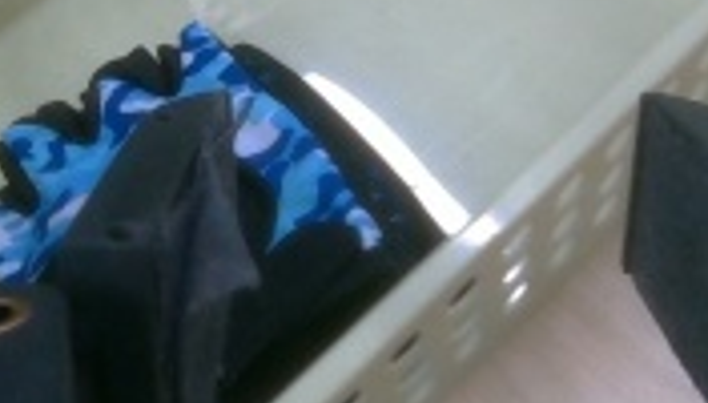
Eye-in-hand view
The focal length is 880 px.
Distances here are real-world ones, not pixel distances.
[request] Find the distance between the point at (512, 90) and the point at (335, 167).
[reply] Straight line: 6.1 cm.
[request] How far does the camera sit from the point at (347, 380)?
[reply] I'd estimate 13.4 cm.
[request] Give the depth of the point at (66, 296) relative to the camera.
[reply] 7.3 cm or so.
[request] Tell me which of the point at (444, 74) and the point at (335, 167) sits nearer to the lens.
[reply] The point at (335, 167), by the look of it.
